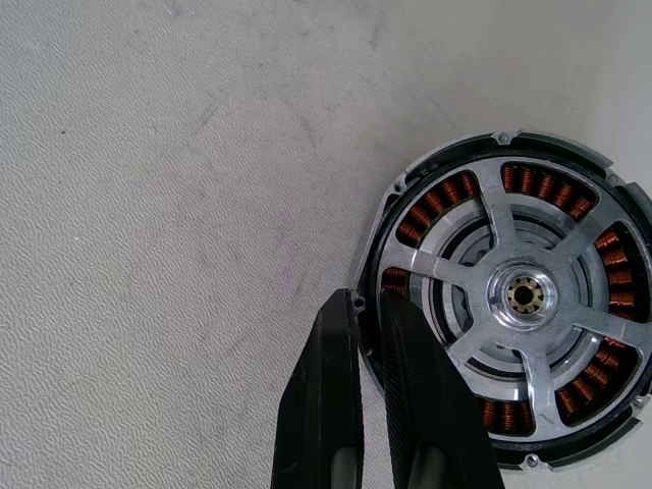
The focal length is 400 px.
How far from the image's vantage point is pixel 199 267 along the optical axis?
0.122m

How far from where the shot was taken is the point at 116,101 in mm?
121

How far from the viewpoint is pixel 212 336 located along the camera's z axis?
0.394 feet

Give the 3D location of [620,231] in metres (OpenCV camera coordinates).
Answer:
(0.073, -0.003, 0.098)

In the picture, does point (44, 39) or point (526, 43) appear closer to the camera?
point (44, 39)

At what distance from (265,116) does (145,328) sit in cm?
7.6

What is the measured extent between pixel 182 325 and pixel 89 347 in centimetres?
2.5

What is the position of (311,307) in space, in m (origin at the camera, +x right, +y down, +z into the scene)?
(-0.003, 0.021, 0.132)

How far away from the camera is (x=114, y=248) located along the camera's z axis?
0.114 metres

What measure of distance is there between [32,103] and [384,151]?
0.110 meters

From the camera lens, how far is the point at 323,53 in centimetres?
14.5

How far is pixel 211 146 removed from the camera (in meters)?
0.128

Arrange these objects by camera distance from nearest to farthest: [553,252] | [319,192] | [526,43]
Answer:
[553,252] → [319,192] → [526,43]

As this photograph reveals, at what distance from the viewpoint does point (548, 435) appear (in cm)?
9.2

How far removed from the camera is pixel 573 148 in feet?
0.331

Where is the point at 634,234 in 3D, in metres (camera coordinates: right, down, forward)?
(0.075, -0.002, 0.096)

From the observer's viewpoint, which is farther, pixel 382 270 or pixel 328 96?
pixel 328 96

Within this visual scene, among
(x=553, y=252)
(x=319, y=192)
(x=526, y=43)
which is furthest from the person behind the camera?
(x=526, y=43)

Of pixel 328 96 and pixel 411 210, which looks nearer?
pixel 411 210

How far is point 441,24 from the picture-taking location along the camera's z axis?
16.7cm

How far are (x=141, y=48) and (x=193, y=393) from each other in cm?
10.7

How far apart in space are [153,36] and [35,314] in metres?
0.091

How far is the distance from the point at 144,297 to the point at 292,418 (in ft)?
0.227
